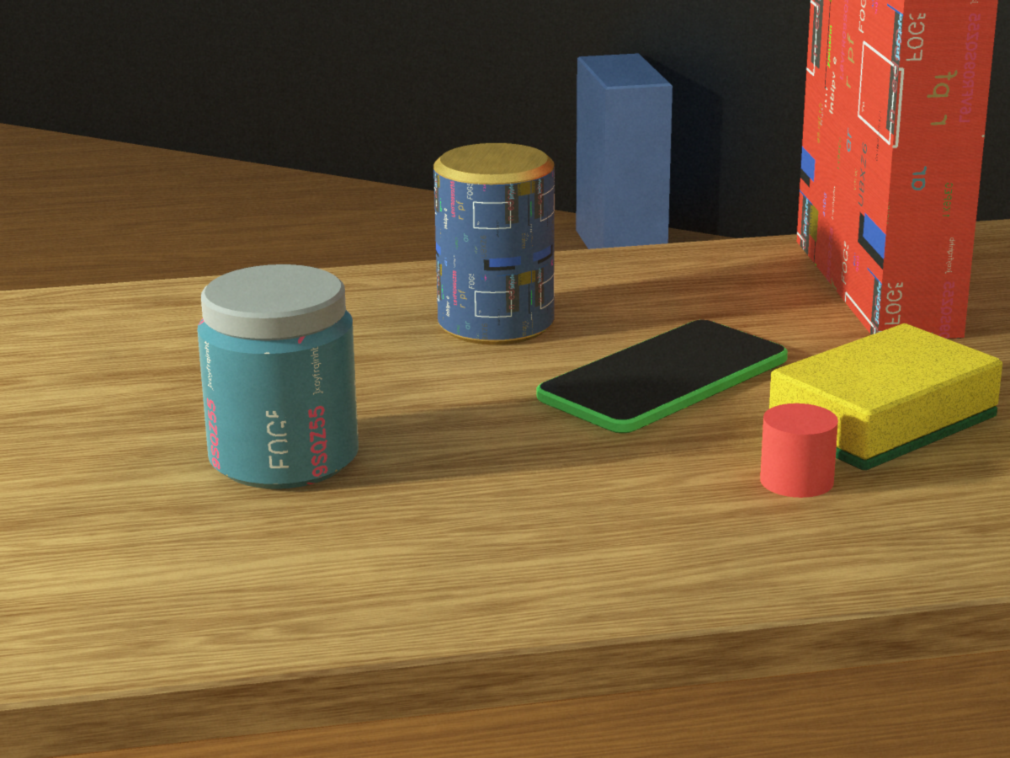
The z-distance from the camera to the phone at pixel x=661, y=376 is 106cm.
The z-distance from the camera to the jar at pixel x=278, y=376 is 92cm.
The z-distance from the camera to the can at pixel x=495, y=242 is 109cm.
The z-distance from the camera to the sponge at pixel x=893, y=392 is 97cm.
The z-distance from the camera to the spot at x=442, y=280 is 112cm.
